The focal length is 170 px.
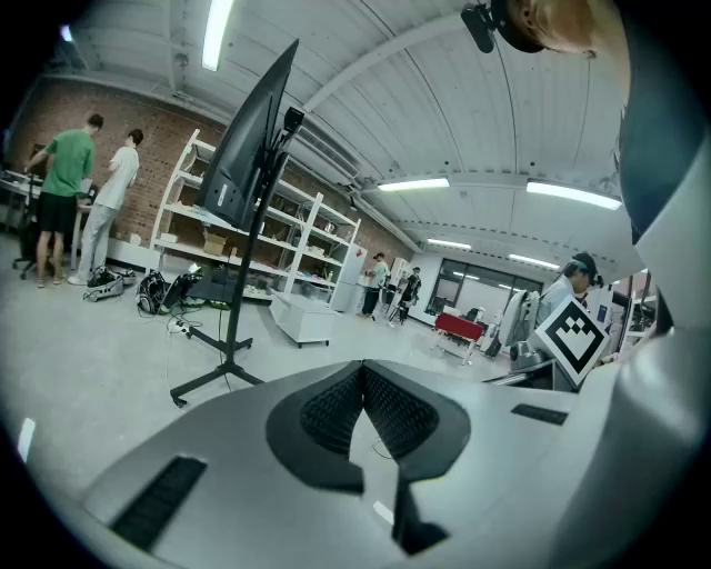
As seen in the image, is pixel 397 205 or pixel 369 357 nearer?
pixel 369 357

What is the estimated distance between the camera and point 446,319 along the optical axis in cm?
293.0

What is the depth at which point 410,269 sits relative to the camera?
5928 millimetres

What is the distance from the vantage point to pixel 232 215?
0.479 metres

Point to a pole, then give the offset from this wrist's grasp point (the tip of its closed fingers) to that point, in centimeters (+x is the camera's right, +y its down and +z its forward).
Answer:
(247, 260), offset (-62.3, -16.9, 73.5)

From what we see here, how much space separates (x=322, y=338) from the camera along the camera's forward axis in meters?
1.897

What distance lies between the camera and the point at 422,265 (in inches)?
232.33

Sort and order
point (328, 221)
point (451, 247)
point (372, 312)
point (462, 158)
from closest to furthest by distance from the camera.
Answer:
point (462, 158), point (328, 221), point (372, 312), point (451, 247)

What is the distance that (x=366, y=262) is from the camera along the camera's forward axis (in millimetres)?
4640

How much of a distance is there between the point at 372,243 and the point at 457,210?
2.316 m

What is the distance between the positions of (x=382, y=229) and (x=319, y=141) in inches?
120.34

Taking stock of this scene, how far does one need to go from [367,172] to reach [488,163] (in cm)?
208.0

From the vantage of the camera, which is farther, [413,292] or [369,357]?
[413,292]

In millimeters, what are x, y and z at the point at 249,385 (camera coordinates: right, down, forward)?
(-737, 717, 933)

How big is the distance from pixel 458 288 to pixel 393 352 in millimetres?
3930

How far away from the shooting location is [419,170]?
2347mm

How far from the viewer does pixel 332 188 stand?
10.819ft

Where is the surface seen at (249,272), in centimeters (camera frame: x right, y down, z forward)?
(-187.3, -14.5, 264.7)
